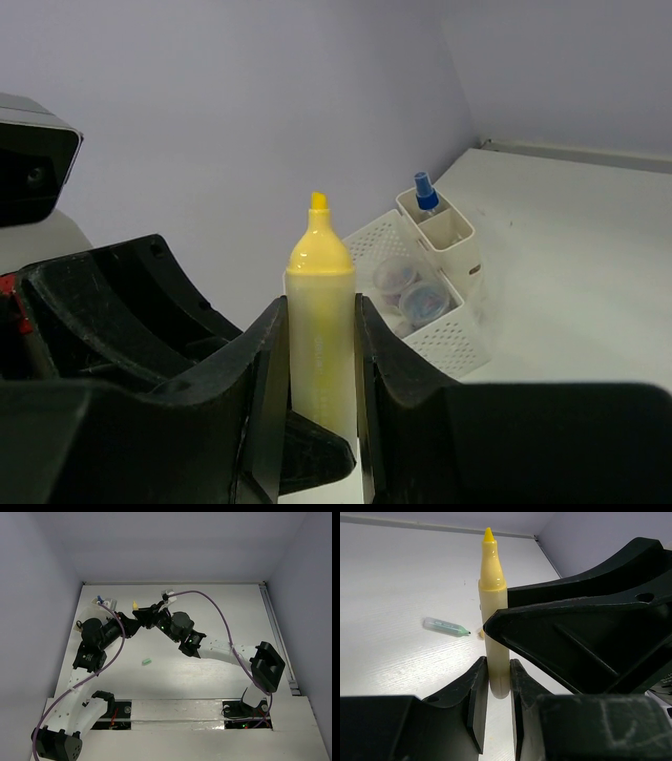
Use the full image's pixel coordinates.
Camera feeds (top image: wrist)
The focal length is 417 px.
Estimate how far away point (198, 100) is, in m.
0.49
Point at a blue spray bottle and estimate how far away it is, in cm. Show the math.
Position in the image: (424, 195)
Endpoints: (414, 173), (433, 215)
Span in pixels = √((433 - 414)² + (215 - 173)²) = 46 px
Real span ≈ 5.2 cm
Depth = focal length × real span / span in pixels = 417 × 5.2 / 46 = 47.1 cm
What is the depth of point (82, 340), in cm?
12.5
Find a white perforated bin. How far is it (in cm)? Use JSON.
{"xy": [447, 341], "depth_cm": 41.0}
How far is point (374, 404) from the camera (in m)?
0.07
